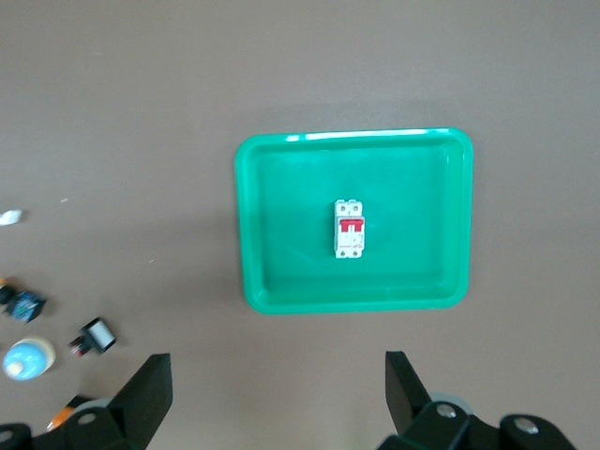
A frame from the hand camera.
Pixel (127, 163) appears at a camera distance of 21.1 inches.
The camera depth at pixel (5, 171) is 21.2 inches.
Comparing pixel (535, 29) and pixel (487, 366), the smaller distance from the camera belongs to pixel (535, 29).
Relative to the camera, pixel (64, 129) sits at a depth of 20.8 inches.
In this image, the depth of pixel (332, 149) is roughly 20.8 inches.
